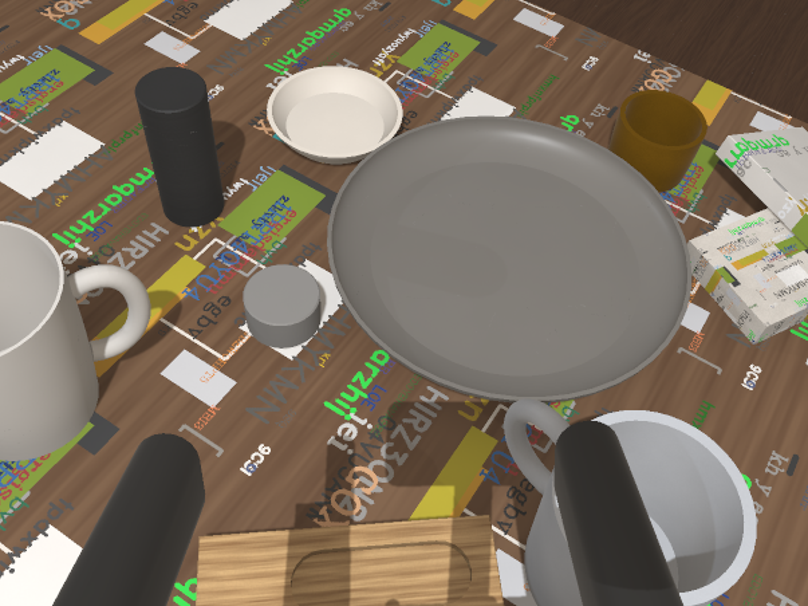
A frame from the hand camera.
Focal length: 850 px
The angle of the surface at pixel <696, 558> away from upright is 3 deg.
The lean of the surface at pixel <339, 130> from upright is 90 deg.
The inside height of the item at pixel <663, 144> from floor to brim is 1.4 in.
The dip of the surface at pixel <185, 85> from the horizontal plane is 0 deg.
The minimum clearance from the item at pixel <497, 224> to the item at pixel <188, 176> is 2.6 in.
